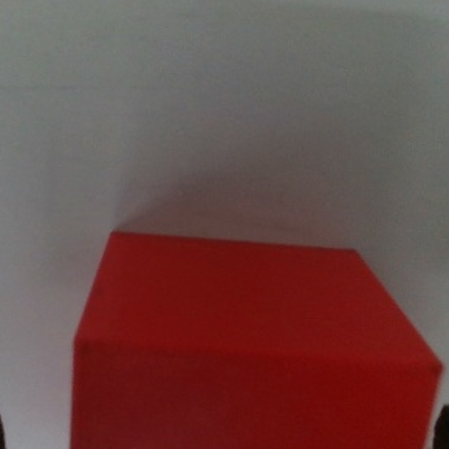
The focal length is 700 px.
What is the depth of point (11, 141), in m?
0.14
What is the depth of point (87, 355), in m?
0.09
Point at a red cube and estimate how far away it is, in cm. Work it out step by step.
Position in the image: (259, 369)
Opposite edges: (73, 388), (432, 402)
Size in pixels = sqrt((432 - 73)**2 + (402 - 388)**2) = 359 px
Physical size ~ 5.0 cm
Depth = focal length * physical size / size in pixels = 700 * 5.0 / 359 = 9.7 cm
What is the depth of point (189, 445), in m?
0.10
